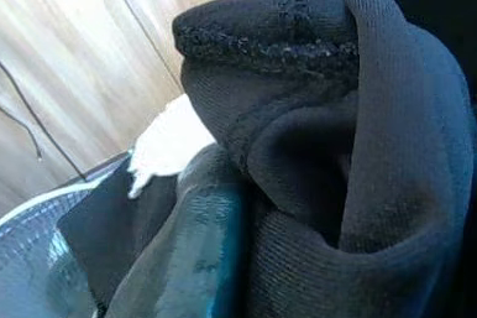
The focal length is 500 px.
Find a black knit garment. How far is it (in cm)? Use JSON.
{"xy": [331, 100], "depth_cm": 7.7}
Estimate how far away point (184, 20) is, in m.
0.087
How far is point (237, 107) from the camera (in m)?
0.079
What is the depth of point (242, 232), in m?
0.071
